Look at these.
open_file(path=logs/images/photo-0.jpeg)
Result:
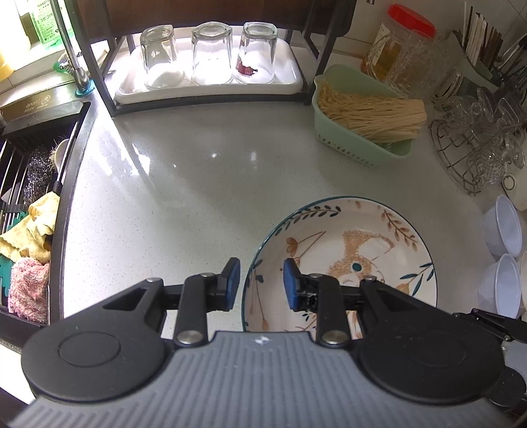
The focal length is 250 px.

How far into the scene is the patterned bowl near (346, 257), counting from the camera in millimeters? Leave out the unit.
231

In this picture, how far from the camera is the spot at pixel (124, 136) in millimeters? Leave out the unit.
276

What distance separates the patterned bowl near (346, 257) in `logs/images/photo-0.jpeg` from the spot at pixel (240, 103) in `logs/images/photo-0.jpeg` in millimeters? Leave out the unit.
240

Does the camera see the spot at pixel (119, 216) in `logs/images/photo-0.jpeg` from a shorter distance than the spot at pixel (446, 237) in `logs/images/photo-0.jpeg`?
Yes

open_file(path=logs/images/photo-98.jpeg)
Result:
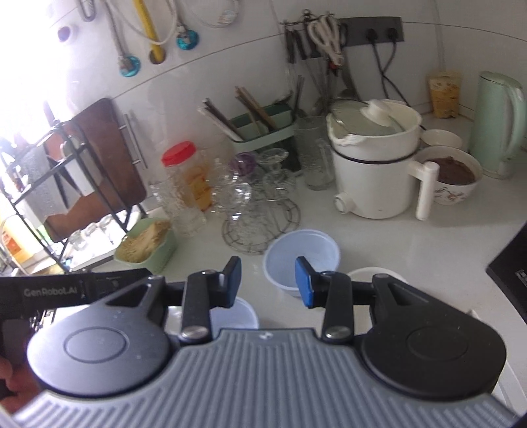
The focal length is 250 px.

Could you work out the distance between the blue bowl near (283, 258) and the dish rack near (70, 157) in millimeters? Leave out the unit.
479

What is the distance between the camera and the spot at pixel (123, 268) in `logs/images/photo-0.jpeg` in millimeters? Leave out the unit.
218

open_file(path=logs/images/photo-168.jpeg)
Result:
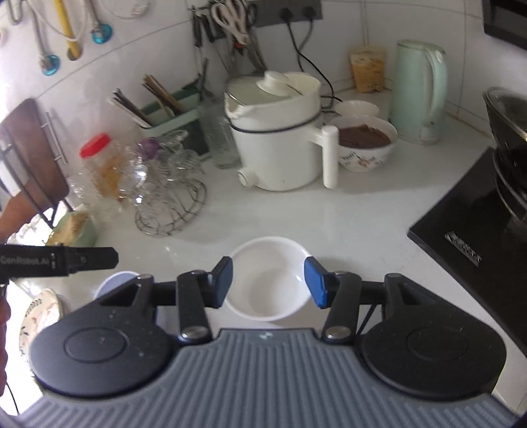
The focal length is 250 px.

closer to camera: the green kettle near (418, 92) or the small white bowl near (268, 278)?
small white bowl

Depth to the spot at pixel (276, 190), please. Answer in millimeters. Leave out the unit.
444

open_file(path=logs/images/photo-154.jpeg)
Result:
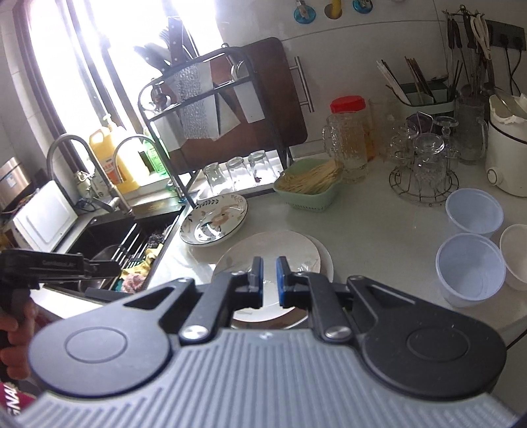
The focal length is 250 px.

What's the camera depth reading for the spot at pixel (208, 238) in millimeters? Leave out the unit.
540

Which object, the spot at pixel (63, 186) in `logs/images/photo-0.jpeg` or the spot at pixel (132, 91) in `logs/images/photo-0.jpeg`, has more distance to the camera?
spot at pixel (132, 91) in `logs/images/photo-0.jpeg`

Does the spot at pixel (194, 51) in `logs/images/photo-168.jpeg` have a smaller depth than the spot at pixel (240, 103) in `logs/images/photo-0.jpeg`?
No

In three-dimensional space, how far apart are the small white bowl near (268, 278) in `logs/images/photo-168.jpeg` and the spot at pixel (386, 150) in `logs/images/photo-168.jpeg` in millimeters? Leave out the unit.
293

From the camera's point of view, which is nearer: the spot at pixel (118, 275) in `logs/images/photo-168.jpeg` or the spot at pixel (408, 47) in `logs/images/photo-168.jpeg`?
spot at pixel (118, 275) in `logs/images/photo-168.jpeg`

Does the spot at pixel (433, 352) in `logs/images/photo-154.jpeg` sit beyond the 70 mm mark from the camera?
No

